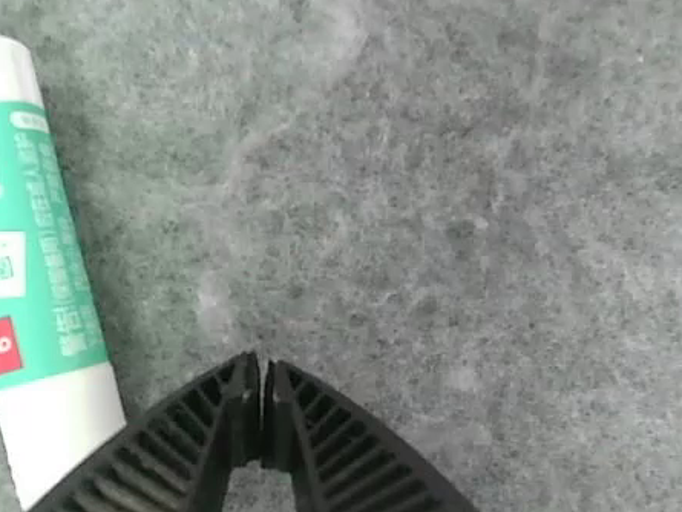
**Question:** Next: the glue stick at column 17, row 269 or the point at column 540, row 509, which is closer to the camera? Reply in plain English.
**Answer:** The glue stick at column 17, row 269 is the nearer one.

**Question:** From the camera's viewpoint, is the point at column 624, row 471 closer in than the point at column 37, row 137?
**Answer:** No.

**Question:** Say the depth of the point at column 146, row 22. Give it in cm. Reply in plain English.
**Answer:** Around 13.8 centimeters.

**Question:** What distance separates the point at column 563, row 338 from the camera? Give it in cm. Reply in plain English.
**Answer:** Its depth is about 14.5 centimeters.

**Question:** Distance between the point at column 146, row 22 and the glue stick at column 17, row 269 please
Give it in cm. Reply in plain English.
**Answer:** My estimate is 5.7 centimeters.

